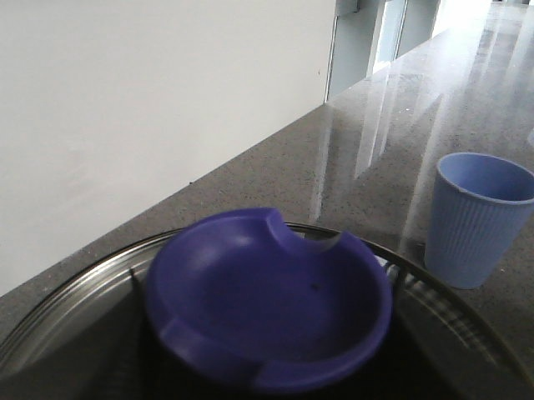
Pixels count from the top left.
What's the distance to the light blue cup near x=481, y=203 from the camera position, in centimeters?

32.8

